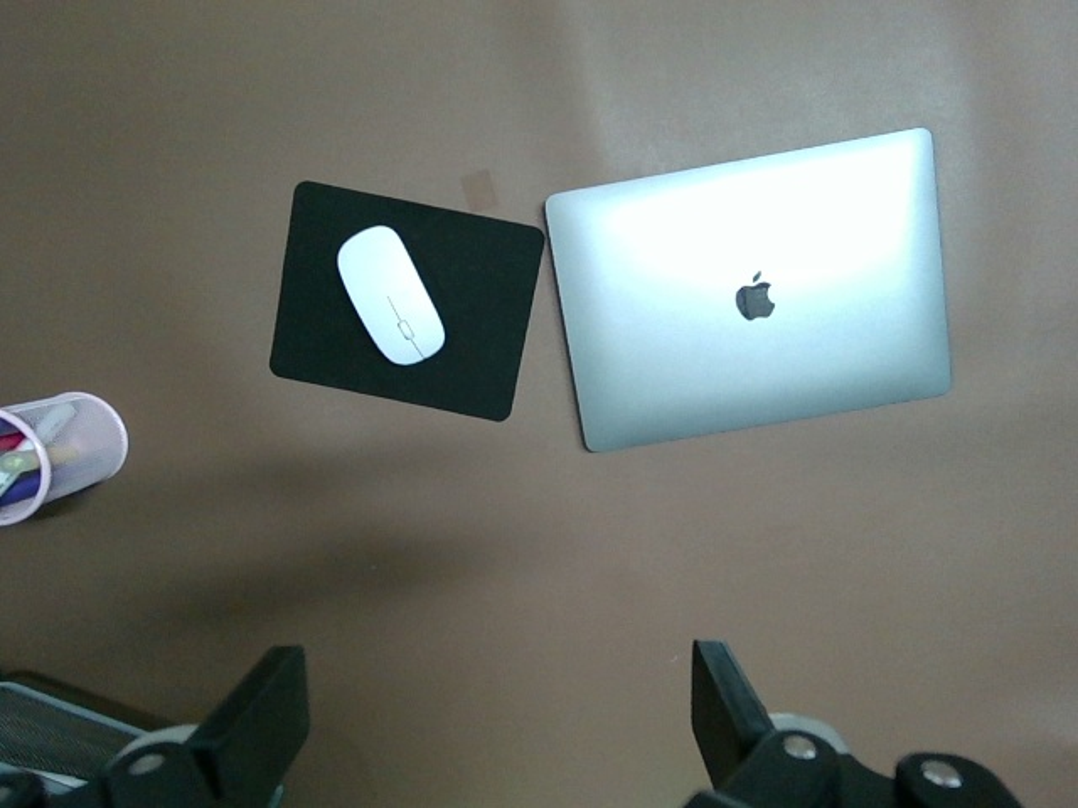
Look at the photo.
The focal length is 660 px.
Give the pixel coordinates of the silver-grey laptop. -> [758, 297]
